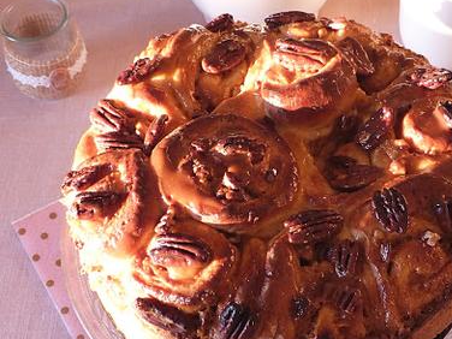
Prompt: Need the closer of the pink polka dot napkin @ (x=52, y=268) and the round cake of buns @ (x=283, y=207) to the camera. Reply in plain English.
Response: The round cake of buns is closest.

Prompt: Need to know how long the pecan nut half @ (x=179, y=250) is before moving on. Report lengths in mm. Roughly is fine. Reply in plain English.
Response: close to 33 millimeters

Prompt: Camera-to-pecan nut half @ (x=179, y=250) range in mm? Roughly is fine. Reply in plain English.
Response: It's 604 millimeters away.

Prompt: Distance between the round cake of buns @ (x=283, y=207) and the pink polka dot napkin @ (x=52, y=268) please
Report lengths in mm. Roughly is fine. Reply in plain English.
Response: Looks like 207 millimeters.

